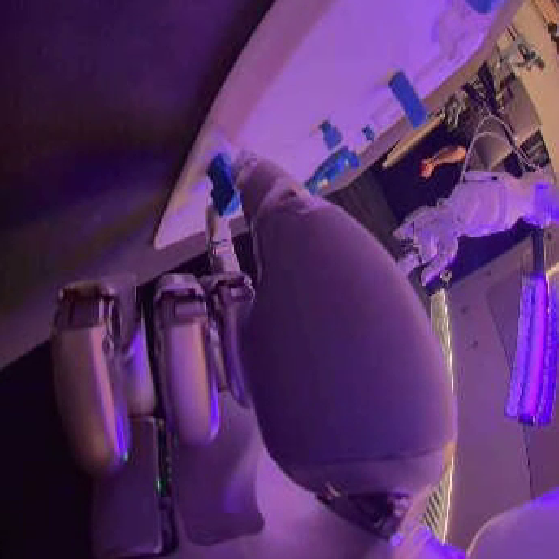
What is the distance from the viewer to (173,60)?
59mm

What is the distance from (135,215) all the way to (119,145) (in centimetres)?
5.6

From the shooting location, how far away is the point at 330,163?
27.2 centimetres

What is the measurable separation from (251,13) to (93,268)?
0.171 meters

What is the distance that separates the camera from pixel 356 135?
26.2 centimetres

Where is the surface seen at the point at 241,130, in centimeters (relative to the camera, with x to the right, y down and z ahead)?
(-1.7, -5.3, 8.8)

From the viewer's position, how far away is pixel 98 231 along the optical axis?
0.353 ft

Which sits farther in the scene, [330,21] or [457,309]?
[457,309]

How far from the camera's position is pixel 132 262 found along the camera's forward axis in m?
0.172

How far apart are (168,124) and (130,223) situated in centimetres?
7.1

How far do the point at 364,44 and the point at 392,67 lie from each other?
0.057 metres

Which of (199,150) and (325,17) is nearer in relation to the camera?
(325,17)

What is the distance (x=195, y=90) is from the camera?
7.8 cm

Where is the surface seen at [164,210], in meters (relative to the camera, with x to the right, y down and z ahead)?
(-0.081, -0.038, 0.139)

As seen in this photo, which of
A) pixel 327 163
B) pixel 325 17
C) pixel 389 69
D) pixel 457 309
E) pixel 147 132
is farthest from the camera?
pixel 457 309

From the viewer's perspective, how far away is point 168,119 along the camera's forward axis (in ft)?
0.267

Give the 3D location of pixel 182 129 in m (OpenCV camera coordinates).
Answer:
(-0.048, -0.059, 0.092)

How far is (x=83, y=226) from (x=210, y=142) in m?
0.085

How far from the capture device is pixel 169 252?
0.707 ft

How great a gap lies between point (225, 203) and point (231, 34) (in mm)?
70

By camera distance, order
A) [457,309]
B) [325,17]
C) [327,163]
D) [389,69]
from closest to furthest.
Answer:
[325,17], [389,69], [327,163], [457,309]

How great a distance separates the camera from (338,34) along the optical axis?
0.066 m

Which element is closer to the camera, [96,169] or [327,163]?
[96,169]
